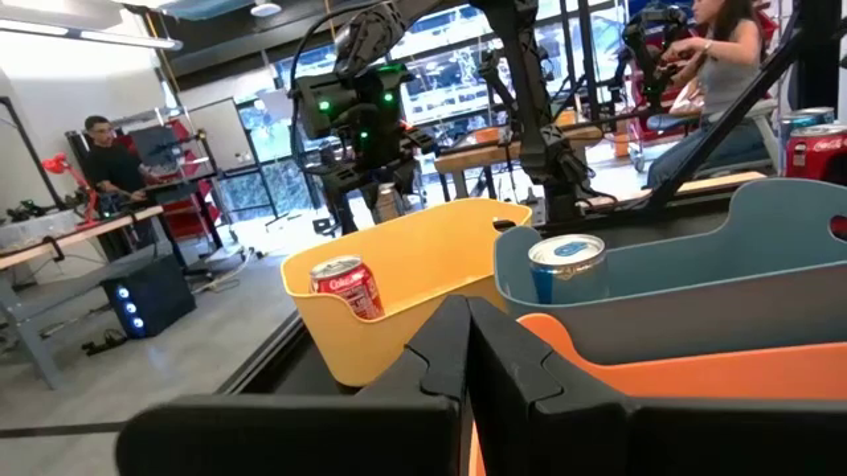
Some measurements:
Query: From the camera's view, is it untrue that the silver-topped can located at [569, 265] is not to the right of the red can located at [342, 277]?
Result: Yes.
Query: Would the red can located at [342, 277] need a longer hook than the silver-topped can located at [569, 265] to pull it in to the camera?
Result: Yes.
Query: To grab the silver-topped can located at [569, 265], should the gripper move toward the left or right side of the image?
Result: Right.
Query: Flicking between left and right images of a stereo camera here, which would appear to jump more: the red can located at [342, 277] or the silver-topped can located at [569, 265]?
Result: The silver-topped can.
